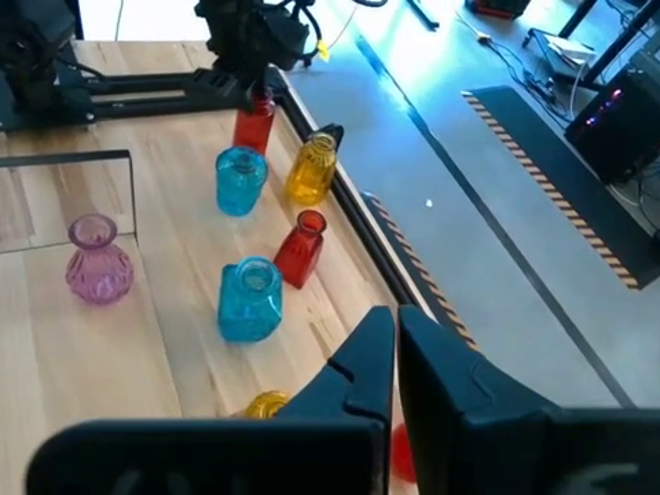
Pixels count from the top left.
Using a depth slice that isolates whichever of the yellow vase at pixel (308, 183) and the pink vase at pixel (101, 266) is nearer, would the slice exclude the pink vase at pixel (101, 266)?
no
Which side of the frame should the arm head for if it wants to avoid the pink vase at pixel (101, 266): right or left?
right
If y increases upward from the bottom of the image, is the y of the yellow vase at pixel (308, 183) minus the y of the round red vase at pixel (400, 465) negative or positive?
positive
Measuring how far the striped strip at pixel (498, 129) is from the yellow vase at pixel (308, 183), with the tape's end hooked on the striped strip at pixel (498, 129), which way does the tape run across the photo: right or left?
left
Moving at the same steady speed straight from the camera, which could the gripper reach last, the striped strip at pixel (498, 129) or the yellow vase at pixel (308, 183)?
the striped strip
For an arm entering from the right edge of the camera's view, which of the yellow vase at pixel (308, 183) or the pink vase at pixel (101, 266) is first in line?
the yellow vase
